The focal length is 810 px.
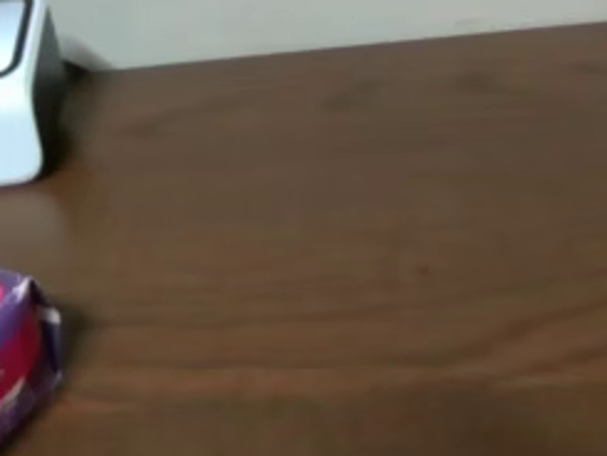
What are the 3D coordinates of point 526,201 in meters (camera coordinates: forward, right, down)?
(0.417, 0.113, -0.014)

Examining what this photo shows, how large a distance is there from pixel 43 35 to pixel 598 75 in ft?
1.16

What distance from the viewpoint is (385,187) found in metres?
0.44

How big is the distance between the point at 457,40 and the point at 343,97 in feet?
0.37

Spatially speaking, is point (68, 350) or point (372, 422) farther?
point (68, 350)

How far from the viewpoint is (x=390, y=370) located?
33.2 centimetres

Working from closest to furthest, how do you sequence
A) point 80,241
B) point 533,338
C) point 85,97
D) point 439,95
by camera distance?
point 533,338 → point 80,241 → point 439,95 → point 85,97

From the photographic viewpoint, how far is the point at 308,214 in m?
0.43

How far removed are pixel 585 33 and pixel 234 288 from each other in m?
0.34

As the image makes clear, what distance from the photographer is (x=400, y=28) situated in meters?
0.59

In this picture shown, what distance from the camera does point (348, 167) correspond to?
0.46 m

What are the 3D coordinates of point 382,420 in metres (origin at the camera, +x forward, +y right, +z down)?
(0.313, 0.030, 0.073)

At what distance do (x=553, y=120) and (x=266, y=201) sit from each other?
180mm

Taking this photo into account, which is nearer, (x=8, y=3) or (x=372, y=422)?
(x=372, y=422)

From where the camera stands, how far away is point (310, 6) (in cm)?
57.6

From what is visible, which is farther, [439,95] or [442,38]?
[442,38]

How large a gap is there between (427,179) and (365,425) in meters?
0.17

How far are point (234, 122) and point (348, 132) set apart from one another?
78 mm

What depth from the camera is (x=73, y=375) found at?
0.35 meters

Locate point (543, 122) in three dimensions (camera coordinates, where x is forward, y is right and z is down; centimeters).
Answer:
(48.0, 14.2, -6.3)

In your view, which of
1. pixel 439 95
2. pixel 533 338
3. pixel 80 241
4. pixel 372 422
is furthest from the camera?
pixel 439 95

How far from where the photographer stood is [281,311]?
368mm

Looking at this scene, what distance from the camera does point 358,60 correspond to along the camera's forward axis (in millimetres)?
575
